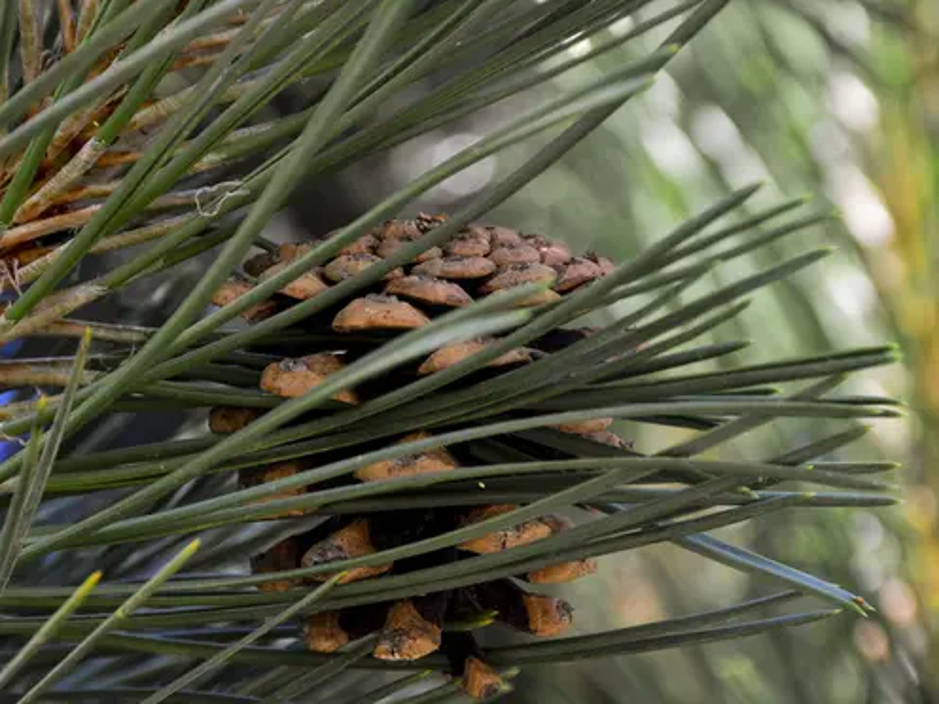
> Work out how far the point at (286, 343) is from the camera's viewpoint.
Looks like 29.7 centimetres.
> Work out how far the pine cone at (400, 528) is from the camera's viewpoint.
Looks like 29.4 centimetres.
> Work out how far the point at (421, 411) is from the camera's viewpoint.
Looks like 27.9 centimetres.
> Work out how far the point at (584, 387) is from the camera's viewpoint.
Looks like 28.5 centimetres.
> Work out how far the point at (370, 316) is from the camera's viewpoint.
Looks like 27.8 centimetres.
